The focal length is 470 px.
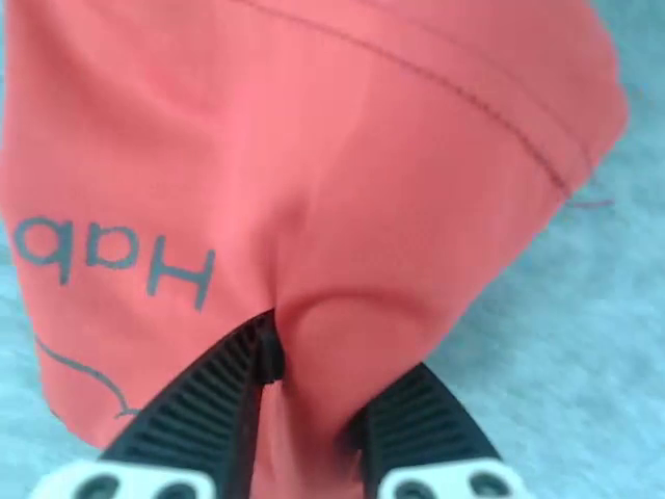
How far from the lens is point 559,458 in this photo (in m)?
0.188

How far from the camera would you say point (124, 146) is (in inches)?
5.36

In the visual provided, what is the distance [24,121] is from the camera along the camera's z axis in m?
0.130

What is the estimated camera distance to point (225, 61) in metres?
0.127

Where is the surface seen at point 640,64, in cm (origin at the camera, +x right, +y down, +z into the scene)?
(8.4, -5.2, 13.2)

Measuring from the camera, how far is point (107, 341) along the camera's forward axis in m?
0.157

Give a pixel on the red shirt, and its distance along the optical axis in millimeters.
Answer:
[313, 156], 130 millimeters

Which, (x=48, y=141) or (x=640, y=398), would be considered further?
(x=640, y=398)

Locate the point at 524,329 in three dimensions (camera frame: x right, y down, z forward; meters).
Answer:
(0.063, 0.027, 0.164)

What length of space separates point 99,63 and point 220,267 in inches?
2.56

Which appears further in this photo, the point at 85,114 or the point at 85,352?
the point at 85,352

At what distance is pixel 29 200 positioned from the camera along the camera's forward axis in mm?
138

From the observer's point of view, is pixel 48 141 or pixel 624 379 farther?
pixel 624 379

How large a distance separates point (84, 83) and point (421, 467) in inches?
5.02

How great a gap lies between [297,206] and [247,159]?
0.020m

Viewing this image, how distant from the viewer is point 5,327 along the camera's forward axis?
162 mm

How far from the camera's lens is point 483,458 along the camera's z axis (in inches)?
3.15

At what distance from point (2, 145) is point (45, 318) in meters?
0.056
